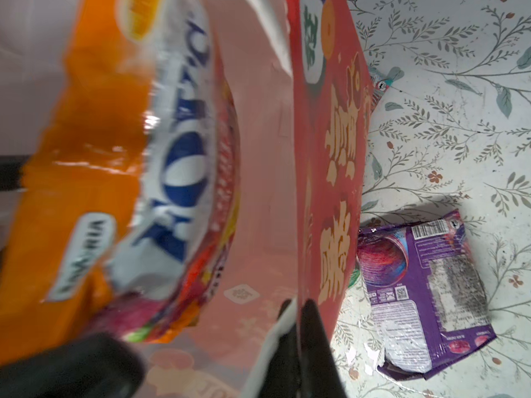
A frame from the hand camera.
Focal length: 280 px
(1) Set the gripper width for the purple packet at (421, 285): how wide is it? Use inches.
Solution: Just about 4.5in.
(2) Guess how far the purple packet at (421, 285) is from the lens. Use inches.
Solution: Close to 11.4in.
